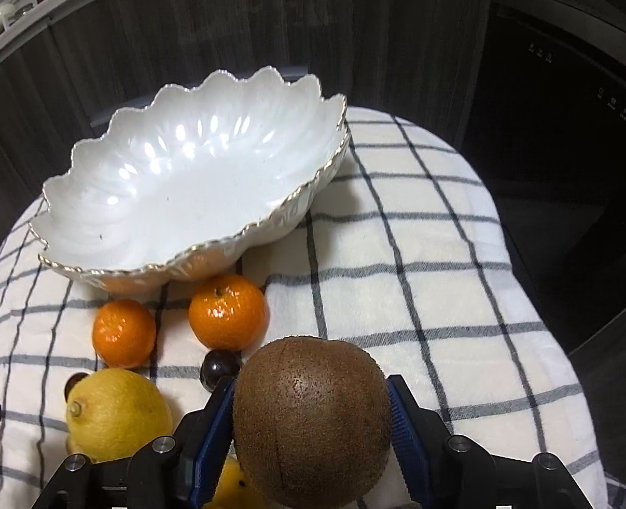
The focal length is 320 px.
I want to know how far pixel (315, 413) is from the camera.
8.2 cm

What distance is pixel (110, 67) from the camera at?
56.7 cm

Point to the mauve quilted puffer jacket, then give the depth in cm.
not visible

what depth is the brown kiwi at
8.1 cm

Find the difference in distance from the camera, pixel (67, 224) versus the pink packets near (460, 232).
not in view

